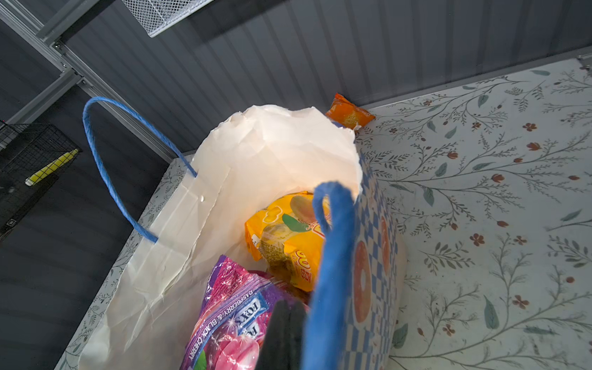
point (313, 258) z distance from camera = 246 mm.
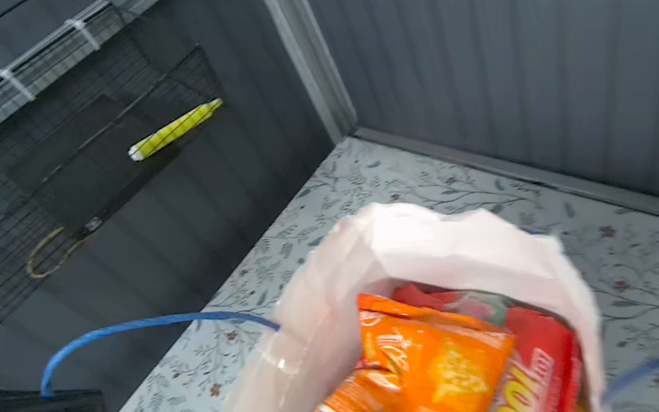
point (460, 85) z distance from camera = 654 mm.
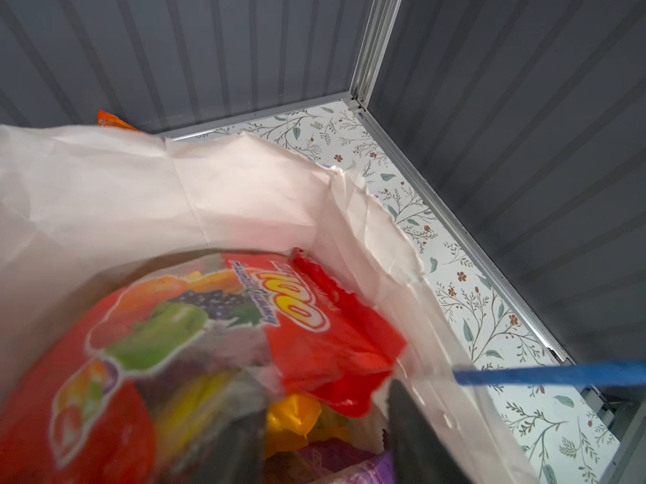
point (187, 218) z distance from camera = 153 mm.
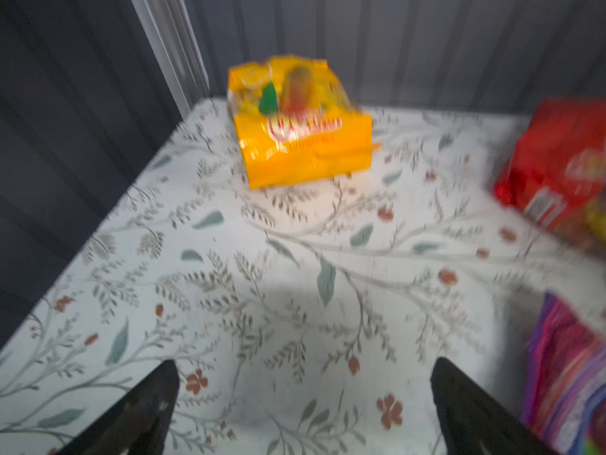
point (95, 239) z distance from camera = 250 mm.
